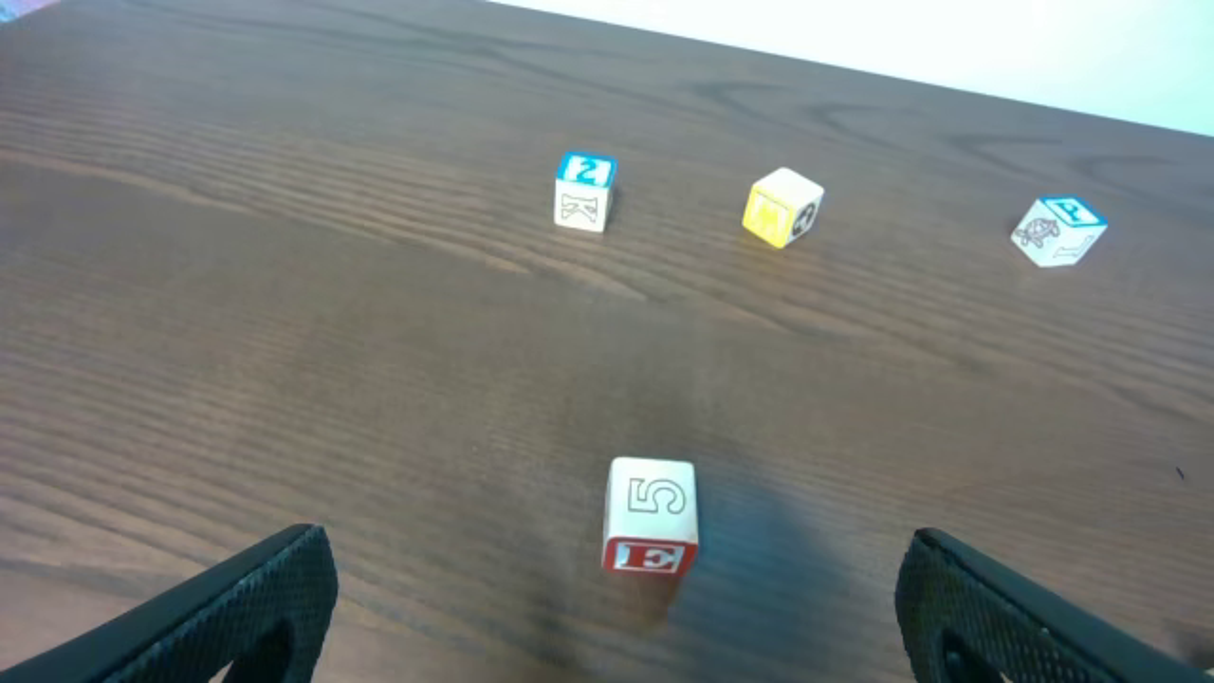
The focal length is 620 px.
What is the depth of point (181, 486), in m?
0.227
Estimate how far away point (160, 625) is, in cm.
6.3
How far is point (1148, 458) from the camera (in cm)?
28.0
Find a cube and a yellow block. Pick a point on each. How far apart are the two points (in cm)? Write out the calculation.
Cube: pixel (1059, 228), depth ≈ 35.3 cm
Yellow block: pixel (769, 217), depth ≈ 35.0 cm
Offset in the image plane ≈ 17.0 cm
Depth offset = 35.3 − 35.0 = 0.3 cm
Distance = √(offset in the image plane² + depth offset²) = √(17.0² + 0.3²) = 17.0 cm
